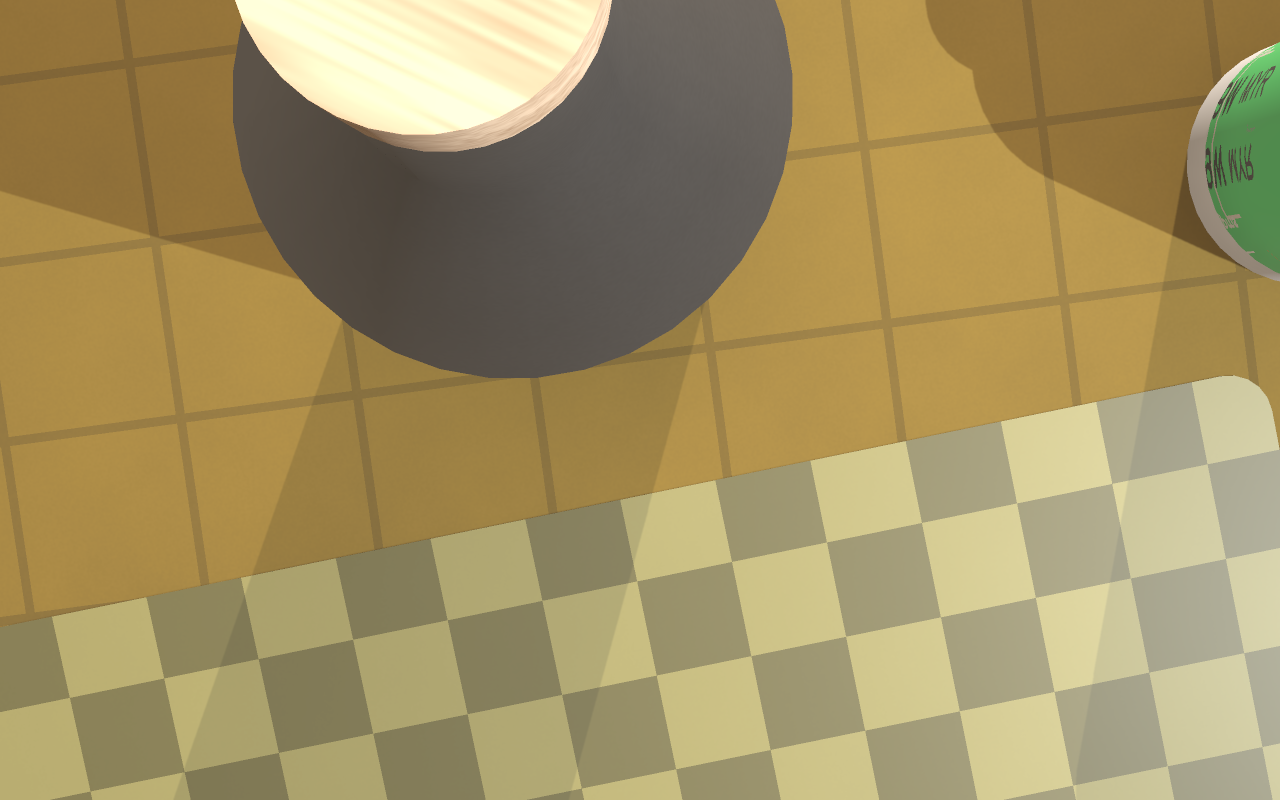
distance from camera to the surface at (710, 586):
45.9 cm.
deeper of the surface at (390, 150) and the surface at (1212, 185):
The surface at (1212, 185).
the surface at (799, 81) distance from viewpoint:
45.5 cm.
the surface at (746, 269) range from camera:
45.6 cm.
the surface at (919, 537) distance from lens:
45.9 cm.
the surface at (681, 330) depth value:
45.7 cm.
